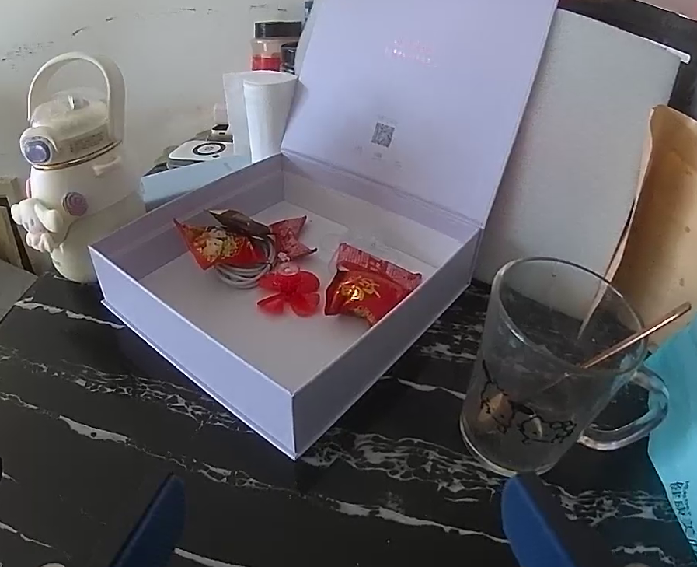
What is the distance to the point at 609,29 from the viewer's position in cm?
29.0

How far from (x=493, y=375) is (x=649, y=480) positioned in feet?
0.523

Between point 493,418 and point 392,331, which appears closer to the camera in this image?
point 493,418

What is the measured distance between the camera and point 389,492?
0.252m

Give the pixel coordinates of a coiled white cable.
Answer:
[242,277]

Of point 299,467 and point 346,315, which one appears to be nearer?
point 299,467

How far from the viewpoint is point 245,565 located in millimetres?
212

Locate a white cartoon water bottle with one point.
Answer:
[69, 173]

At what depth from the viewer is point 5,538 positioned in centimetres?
19.9

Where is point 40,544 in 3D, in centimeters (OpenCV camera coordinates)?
(-17.8, 14.3, 20.2)

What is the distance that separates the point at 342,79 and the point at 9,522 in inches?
17.23

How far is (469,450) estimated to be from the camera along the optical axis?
0.892 feet

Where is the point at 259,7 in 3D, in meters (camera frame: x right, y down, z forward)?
(-0.114, -0.372, 0.555)

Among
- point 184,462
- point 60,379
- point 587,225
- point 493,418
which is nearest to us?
point 493,418

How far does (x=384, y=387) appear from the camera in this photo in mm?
314

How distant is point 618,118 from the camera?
30.8cm

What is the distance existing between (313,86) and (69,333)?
313 mm

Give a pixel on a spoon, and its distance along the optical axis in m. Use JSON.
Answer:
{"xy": [637, 336], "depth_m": 0.211}

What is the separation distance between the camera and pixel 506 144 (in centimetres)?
34.8

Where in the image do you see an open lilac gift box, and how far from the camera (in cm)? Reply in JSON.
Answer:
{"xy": [221, 351], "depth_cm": 25.8}

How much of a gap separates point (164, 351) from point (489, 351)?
22.3 centimetres
